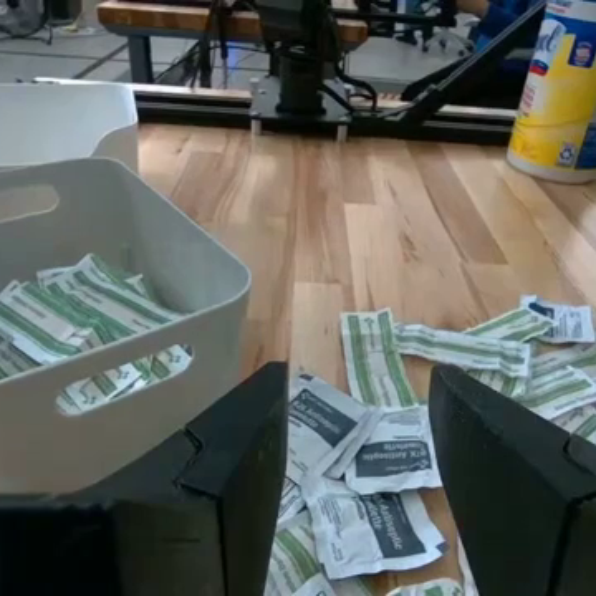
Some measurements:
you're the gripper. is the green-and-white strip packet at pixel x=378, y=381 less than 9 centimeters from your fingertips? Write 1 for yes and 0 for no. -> 0
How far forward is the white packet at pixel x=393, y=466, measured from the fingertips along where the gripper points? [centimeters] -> Approx. 12.4 centimeters.
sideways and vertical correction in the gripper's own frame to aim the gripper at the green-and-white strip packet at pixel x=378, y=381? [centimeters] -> The gripper should go 2.2 centimeters right and 9.7 centimeters down.
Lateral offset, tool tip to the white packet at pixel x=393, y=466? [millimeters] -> About 24 millimeters right.
